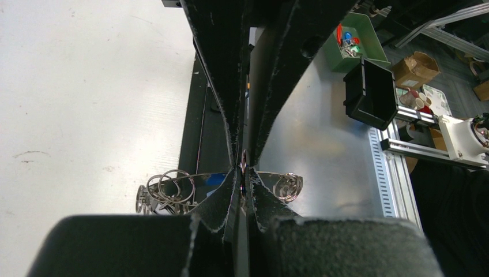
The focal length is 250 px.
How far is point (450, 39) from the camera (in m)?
2.957
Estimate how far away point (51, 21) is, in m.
0.497
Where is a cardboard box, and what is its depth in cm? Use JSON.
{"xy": [415, 68], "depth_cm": 232.5}
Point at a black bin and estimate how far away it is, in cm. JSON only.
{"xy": [371, 93], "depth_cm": 76.4}
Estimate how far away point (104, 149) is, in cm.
44.4
